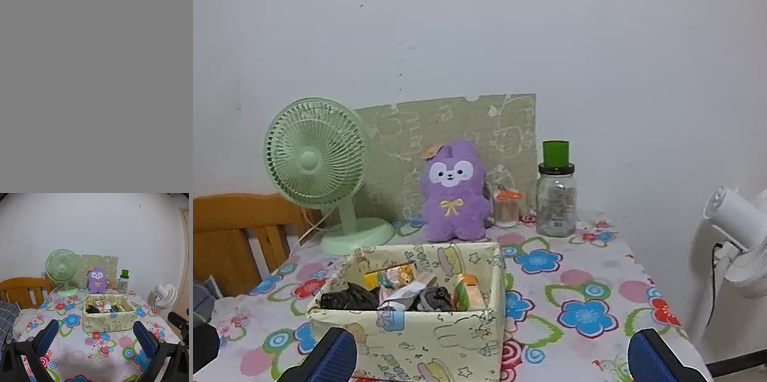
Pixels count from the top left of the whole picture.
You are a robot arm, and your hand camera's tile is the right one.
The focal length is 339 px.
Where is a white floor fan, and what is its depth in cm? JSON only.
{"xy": [757, 238], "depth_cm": 59.5}
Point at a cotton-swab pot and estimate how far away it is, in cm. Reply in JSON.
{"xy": [509, 209], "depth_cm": 71.7}
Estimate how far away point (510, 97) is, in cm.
70.3
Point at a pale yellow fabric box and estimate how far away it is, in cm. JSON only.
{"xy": [434, 343], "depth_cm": 30.5}
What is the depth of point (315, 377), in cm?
7.9
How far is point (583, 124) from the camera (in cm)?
71.9
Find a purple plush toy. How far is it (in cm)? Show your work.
Location: (452, 192)
Edge pixels: (423, 192), (484, 189)
Size in the image = sqrt((484 - 423)**2 + (192 - 189)**2) = 61 px
Physical size ~ 12.6 cm
Distance = focal length * physical size / size in the image = 339 * 12.6 / 61 = 70.0 cm
